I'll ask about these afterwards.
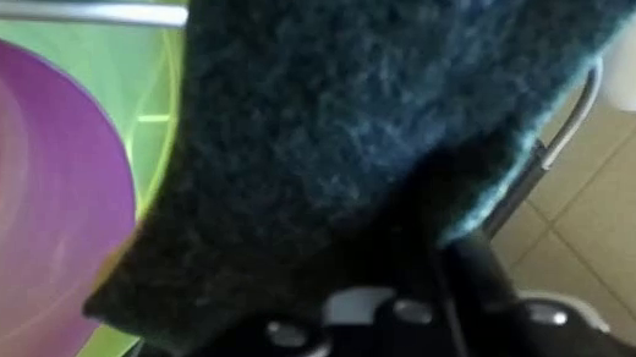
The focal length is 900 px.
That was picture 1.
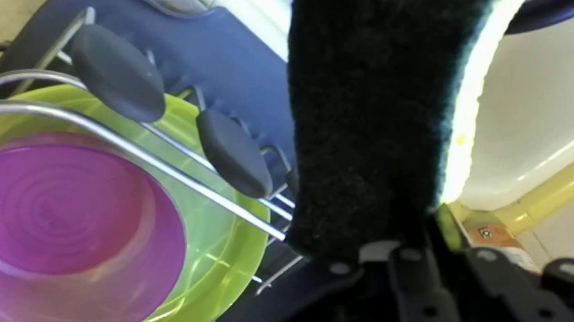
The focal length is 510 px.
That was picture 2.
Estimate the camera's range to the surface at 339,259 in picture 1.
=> About 16.1 cm.
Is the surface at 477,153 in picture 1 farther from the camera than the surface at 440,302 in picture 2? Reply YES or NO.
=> YES.
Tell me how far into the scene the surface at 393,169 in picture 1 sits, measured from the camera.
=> About 14.8 cm.
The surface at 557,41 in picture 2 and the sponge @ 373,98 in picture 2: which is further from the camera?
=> The surface at 557,41 in picture 2.
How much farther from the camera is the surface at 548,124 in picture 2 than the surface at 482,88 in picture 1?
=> 32.6 cm.
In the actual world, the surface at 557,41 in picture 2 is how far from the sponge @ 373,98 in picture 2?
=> About 38.2 cm.
